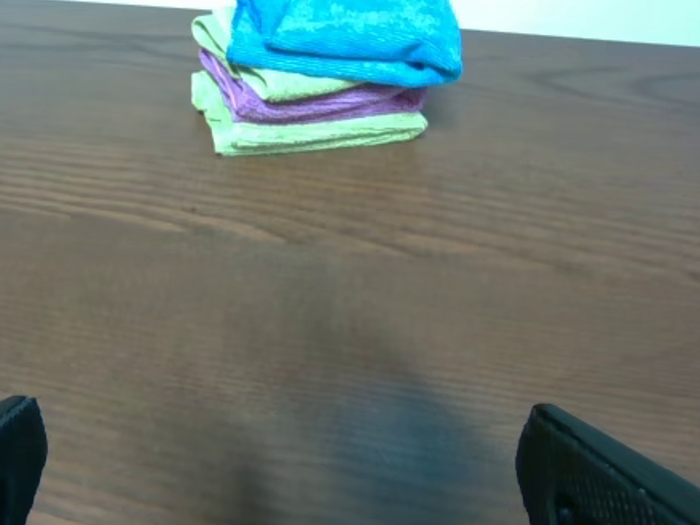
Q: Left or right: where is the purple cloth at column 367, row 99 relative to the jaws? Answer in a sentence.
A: In this image, the purple cloth at column 367, row 99 sits on the gripper's right.
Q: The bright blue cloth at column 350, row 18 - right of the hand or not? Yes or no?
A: yes
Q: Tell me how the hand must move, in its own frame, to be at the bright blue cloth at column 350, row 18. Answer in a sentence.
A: The fingertips will meet the bright blue cloth at column 350, row 18 after a gripper-frame move of 46 millimeters to the right, 56 millimeters up and 285 millimeters forward.
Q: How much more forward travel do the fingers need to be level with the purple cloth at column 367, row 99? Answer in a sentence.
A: Moving straight along its axis, the tool tip reaches the level of the purple cloth at column 367, row 99 after 297 millimeters.
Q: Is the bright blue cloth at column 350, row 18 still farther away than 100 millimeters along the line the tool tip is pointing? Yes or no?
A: yes
